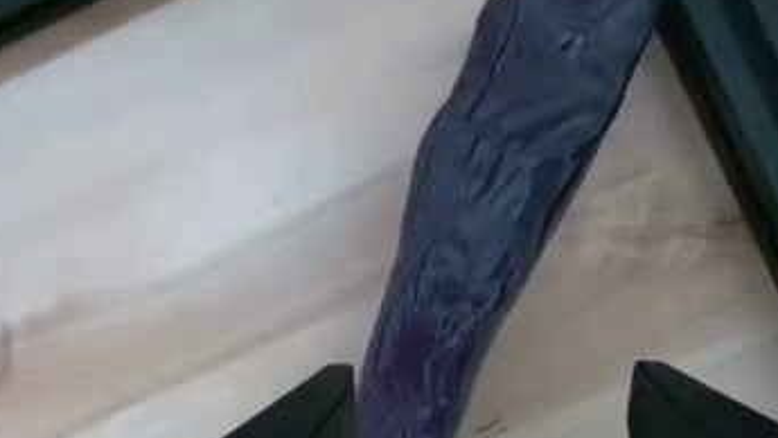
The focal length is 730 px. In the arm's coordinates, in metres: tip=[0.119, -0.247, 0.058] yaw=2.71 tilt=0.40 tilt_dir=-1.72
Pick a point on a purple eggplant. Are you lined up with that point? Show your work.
Purple eggplant: pixel (483, 199)
Going straight down, the gripper lands at: (506, 351)
Error right in the image ~ -0.003 m
Error up in the image ~ 0.034 m
Image right, in the arm's axes = (cos(yaw), sin(yaw)) = (cos(2.71), sin(2.71)) = (-0.908, 0.418)
Image up, in the arm's axes = (-sin(yaw), cos(yaw)) = (-0.418, -0.908)
Move = error right * image right + error up * image up = -0.003 * (-0.908, 0.418) + 0.034 * (-0.418, -0.908) = (-0.011, -0.032) m
Target = tip + move = (0.119, -0.247) + (-0.011, -0.032) = (0.108, -0.279) m
Length of the move = sqrt((-0.011)**2 + (-0.032)**2) = 0.034 m
Lined up (within 0.02 m)? 0.034 >= 0.02, so no
